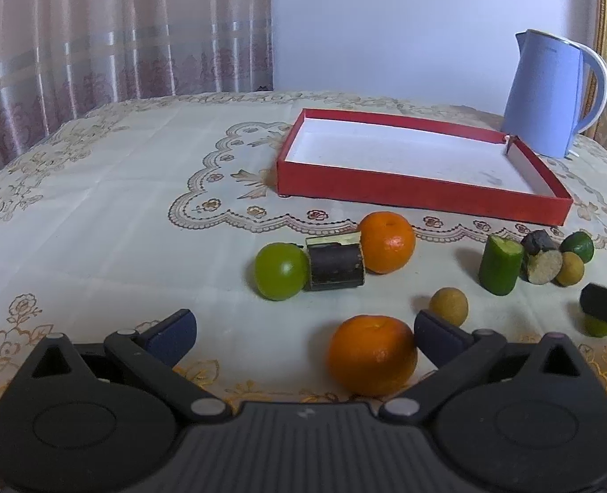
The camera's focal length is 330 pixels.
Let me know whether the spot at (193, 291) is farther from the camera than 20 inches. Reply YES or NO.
NO
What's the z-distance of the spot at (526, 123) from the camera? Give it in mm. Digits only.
461
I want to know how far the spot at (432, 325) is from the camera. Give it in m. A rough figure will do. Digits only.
0.12
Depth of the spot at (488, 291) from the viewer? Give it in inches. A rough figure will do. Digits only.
8
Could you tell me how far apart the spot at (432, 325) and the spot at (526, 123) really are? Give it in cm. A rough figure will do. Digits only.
55
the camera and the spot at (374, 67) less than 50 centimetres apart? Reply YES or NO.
NO
